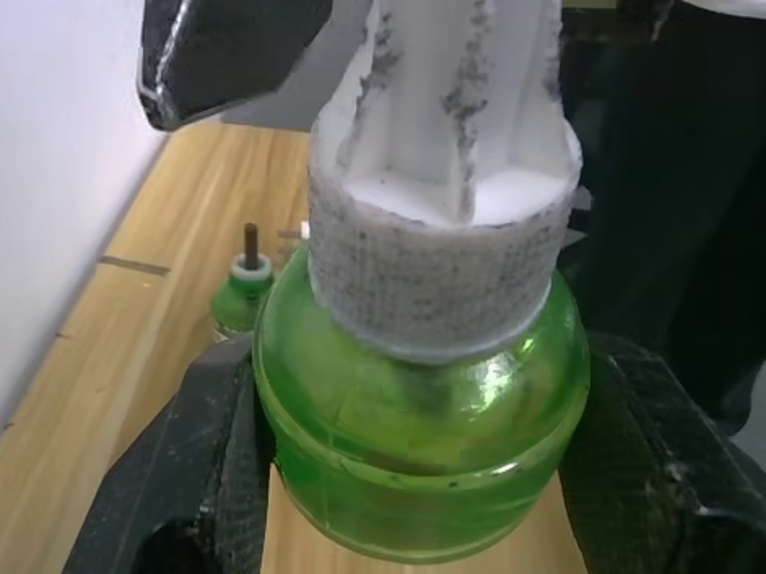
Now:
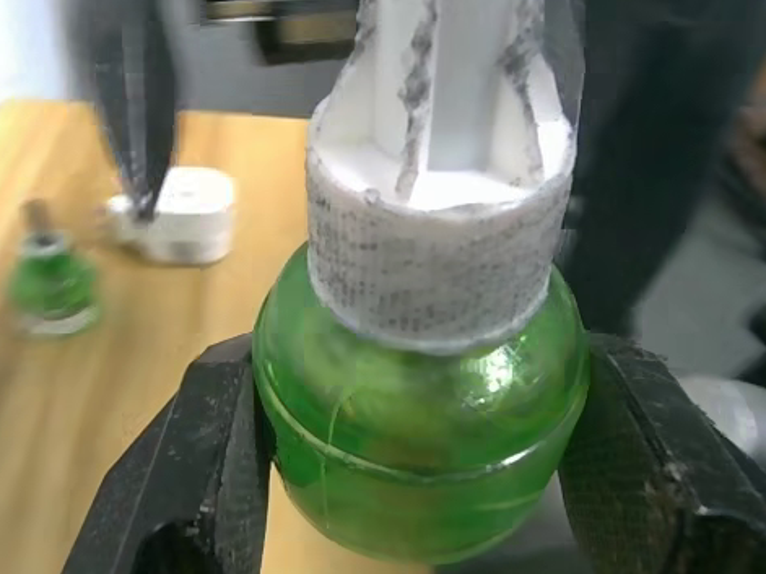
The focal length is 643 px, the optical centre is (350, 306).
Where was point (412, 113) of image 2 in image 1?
moved
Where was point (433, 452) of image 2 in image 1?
moved
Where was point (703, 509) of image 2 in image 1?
on the gripper
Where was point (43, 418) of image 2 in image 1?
hidden
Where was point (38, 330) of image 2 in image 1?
hidden
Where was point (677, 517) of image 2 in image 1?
on the gripper
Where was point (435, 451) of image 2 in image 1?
moved
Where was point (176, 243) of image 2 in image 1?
hidden
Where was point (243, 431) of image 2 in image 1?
on the gripper
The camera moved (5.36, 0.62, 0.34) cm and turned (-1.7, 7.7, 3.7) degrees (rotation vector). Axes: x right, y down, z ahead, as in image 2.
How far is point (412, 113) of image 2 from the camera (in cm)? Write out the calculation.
Match in image 1: it moved, so can't triangulate
Depth ≈ 5.5 cm
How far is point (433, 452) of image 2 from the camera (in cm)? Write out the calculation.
Match in image 1: it moved, so can't triangulate
Depth ≈ 6.6 cm
